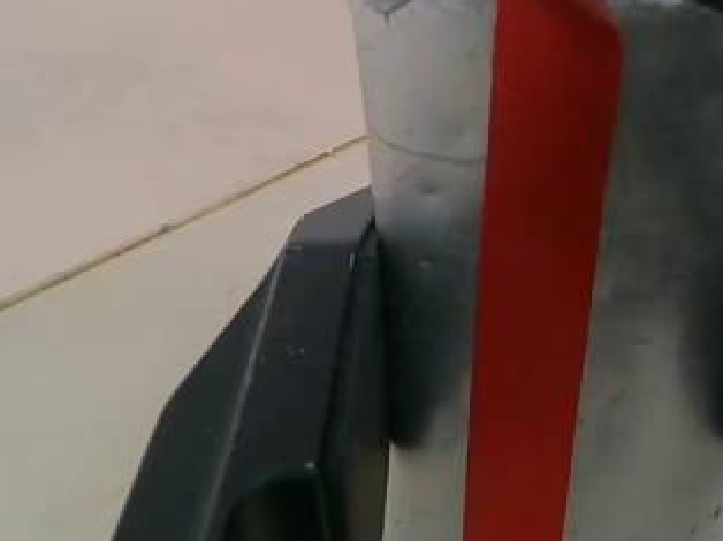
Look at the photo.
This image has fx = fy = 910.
In this picture, how far from the camera is the surface at <454, 429>, in inches? Reply in plain English.
3.2 inches from the camera.
please estimate depth for the surface at <583, 47>
Answer in inches. Reply in plain English.
I'd say 2.4 inches.
Q: distance between the surface at <454, 429> and the surface at <583, 47>, in inches? Reply in plain English.
The distance is about 1.5 inches.
